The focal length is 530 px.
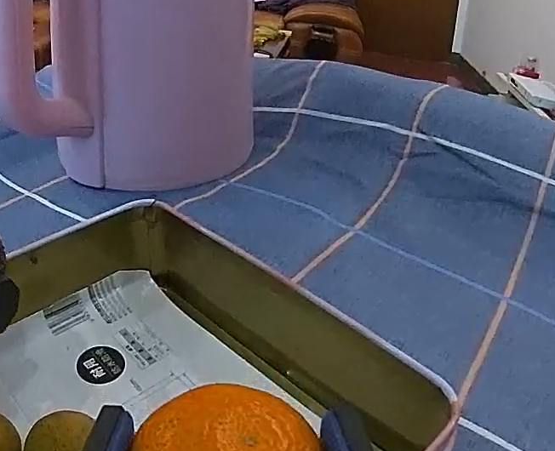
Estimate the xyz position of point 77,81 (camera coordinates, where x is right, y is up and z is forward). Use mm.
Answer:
(-111, 84, 273)

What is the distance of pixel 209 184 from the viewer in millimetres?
328

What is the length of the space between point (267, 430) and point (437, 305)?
0.513ft

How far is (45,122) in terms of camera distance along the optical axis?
10.15 inches

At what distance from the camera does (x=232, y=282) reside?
192 mm

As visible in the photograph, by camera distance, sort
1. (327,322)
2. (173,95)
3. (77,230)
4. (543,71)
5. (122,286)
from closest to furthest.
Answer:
(327,322) < (77,230) < (122,286) < (173,95) < (543,71)

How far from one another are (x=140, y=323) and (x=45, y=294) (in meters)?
0.041

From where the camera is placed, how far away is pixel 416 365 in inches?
5.52

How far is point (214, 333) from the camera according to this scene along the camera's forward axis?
0.686 feet

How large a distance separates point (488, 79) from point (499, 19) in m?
0.438

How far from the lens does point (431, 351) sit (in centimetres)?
21.1

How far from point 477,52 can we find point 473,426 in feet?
13.096

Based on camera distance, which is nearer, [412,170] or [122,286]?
[122,286]

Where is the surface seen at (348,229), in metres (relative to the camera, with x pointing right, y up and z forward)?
(0.039, -0.002, 0.287)

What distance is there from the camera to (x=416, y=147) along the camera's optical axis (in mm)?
323

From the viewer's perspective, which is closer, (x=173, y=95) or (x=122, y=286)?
(x=122, y=286)

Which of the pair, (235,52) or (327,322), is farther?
(235,52)

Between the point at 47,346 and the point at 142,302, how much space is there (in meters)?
0.046

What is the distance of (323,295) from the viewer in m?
0.237

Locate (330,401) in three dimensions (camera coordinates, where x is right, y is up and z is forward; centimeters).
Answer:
(2.0, -6.2, 17.8)

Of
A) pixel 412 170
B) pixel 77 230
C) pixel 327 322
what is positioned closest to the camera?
pixel 327 322

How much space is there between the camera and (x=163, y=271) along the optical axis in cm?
22.5

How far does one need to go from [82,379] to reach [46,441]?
48 mm
